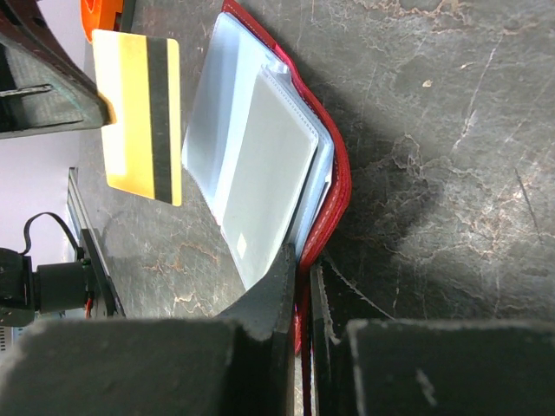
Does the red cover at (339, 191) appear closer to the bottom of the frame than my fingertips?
No.
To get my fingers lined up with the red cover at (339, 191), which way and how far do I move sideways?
1.1 cm to the right.
